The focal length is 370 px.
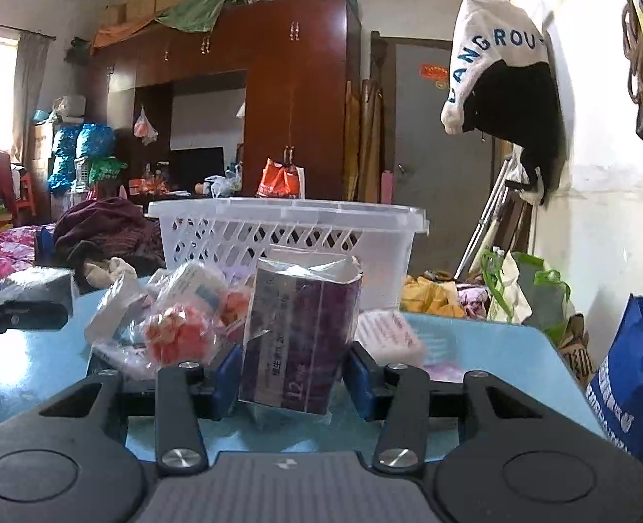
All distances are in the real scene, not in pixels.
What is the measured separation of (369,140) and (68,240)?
220.4 centimetres

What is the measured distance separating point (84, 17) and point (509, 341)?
15.859 ft

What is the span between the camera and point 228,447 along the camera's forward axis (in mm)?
188

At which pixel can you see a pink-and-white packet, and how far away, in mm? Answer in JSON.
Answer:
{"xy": [388, 336], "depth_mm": 215}

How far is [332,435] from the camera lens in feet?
0.69

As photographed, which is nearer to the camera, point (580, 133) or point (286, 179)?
point (580, 133)

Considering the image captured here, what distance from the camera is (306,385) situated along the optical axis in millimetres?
118

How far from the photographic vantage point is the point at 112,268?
1.02 meters

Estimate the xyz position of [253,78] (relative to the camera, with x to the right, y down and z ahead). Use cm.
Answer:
(-49.0, -138.8, 251.6)

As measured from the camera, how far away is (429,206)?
8.819ft

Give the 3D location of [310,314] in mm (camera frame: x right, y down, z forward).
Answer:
(-3, 17, 120)

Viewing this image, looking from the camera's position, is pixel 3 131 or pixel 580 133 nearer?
pixel 580 133

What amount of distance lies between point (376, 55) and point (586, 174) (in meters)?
2.34

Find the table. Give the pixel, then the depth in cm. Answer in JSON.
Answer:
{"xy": [496, 358], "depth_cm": 31.9}

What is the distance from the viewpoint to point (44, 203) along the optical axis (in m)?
2.82

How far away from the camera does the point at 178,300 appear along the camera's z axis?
248 mm

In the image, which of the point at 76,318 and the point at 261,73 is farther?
the point at 261,73

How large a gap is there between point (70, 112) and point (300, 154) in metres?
2.45

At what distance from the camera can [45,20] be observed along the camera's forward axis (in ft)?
8.06
